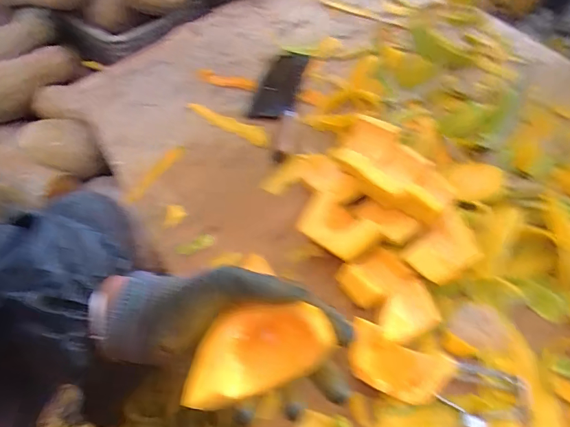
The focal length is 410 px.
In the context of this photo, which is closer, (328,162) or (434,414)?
(434,414)

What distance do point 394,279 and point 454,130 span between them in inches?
10.92

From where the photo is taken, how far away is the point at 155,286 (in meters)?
0.32

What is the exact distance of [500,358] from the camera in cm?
42.6

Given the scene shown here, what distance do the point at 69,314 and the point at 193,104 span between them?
44.8cm

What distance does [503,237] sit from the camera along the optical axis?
48.2cm

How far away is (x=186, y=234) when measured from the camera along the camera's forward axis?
540 millimetres

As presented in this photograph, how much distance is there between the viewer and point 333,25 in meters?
0.76

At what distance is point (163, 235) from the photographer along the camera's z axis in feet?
1.77

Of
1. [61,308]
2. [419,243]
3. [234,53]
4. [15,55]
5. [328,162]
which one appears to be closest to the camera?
[61,308]

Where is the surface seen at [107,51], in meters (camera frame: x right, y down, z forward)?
(-0.357, -0.326, 0.816)

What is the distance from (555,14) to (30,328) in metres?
1.43

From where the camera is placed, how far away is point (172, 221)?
1.813 ft

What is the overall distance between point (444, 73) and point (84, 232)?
0.60 m

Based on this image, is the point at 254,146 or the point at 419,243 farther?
the point at 254,146

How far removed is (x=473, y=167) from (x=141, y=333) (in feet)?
1.54

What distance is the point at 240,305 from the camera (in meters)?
0.30

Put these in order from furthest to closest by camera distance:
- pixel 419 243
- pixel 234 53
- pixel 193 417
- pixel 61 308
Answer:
pixel 234 53, pixel 193 417, pixel 419 243, pixel 61 308

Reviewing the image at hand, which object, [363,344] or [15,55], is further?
[15,55]

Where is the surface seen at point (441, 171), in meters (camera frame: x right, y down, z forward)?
(0.210, -0.057, 0.546)

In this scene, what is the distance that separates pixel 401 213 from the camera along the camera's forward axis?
501 millimetres

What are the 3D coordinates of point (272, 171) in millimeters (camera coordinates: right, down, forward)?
(-18, -61, 594)

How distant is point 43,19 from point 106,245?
726mm
